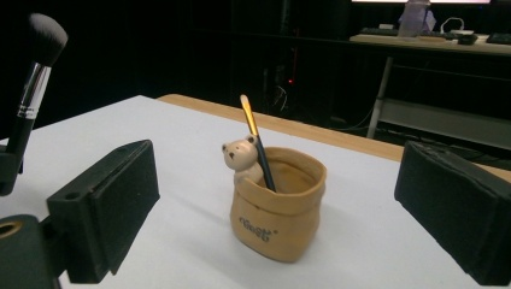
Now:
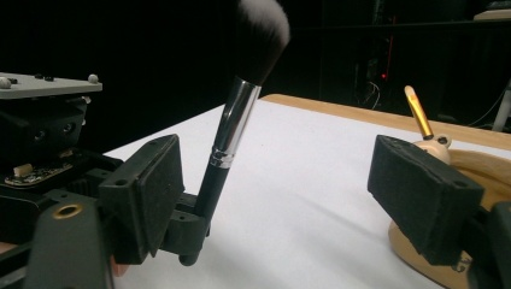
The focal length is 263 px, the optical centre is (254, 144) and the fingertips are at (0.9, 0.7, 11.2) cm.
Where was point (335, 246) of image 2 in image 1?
[188, 232]
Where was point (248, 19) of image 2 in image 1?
[34, 29]
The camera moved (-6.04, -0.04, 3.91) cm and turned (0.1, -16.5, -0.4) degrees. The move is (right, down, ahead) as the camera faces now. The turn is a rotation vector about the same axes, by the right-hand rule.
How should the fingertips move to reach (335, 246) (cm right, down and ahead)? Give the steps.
In image 1: (188, 232)
Lens distortion: small
Without the rotation = (188, 232) rotated by (-0.1, 16.5, 0.4) degrees = (264, 230)
Shift in x = 264 - 335 = -71 px
Pixels from centre = 264 - 254 = 10 px
Depth = (focal length * move right - pixels from centre * move ahead) / shift = (263 * (-6.04) - 10 * 3.91) / (-71) = (-1588.52 - 39.1) / (-71) = -1627.62 / (-71) = 22.9 cm
Right of the camera = (x - centre x) * depth / focal length = (335 - 254) * 22.9 / 263 = 7.1 cm
Down from the camera = (y - centre y) * depth / focal length = (246 - 144) * 22.9 / 263 = 8.9 cm
From the fingertips = (right, down, depth) - fingertips = (7.1, 8.9, 22.9) - (0.9, 0.7, 11.2) = (6.2, 8.2, 11.7) cm
Between the fingers? no
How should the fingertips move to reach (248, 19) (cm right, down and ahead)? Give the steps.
In image 1: (34, 29)
Lens distortion: small
Without the rotation = (34, 29) rotated by (-0.1, 16.5, 0.4) degrees = (141, 47)
Shift in x = 141 - 248 = -107 px
Pixels from centre = 141 - 254 = -113 px
Depth = (focal length * move right - pixels from centre * move ahead) / shift = (263 * (-6.04) - (-113) * 3.91) / (-107) = (-1588.52 - (-441.83)) / (-107) = -1146.69 / (-107) = 10.7 cm
Right of the camera = (x - centre x) * depth / focal length = (248 - 254) * 10.7 / 263 = -0.2 cm
Down from the camera = (y - centre y) * depth / focal length = (19 - 144) * 10.7 / 263 = -5.1 cm
From the fingertips = (right, down, depth) - fingertips = (-0.2, -5.1, 10.7) - (0.9, 0.7, 11.2) = (-1.1, -5.8, -0.5) cm
Between the fingers? no
